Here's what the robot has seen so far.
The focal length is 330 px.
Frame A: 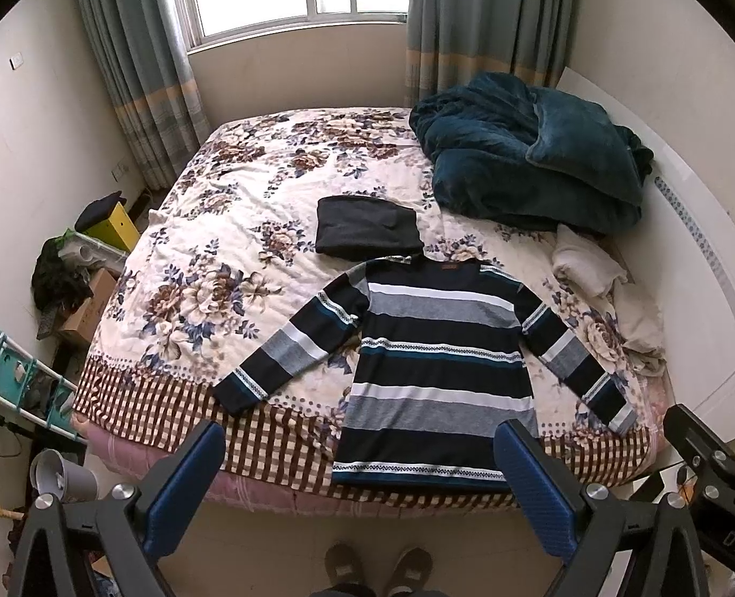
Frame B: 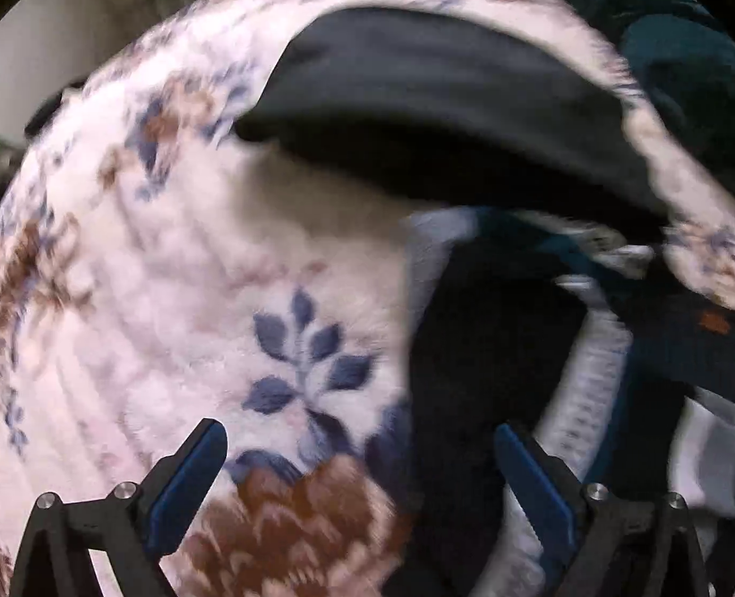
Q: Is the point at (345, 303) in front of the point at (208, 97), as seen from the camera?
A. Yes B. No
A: A. Yes
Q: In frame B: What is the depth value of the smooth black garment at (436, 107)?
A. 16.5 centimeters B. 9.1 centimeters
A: A. 16.5 centimeters
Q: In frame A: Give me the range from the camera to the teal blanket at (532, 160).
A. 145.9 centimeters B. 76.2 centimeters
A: B. 76.2 centimeters
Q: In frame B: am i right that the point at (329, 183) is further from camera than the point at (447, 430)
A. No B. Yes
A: B. Yes
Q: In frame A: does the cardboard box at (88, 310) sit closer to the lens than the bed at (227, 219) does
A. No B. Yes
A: A. No
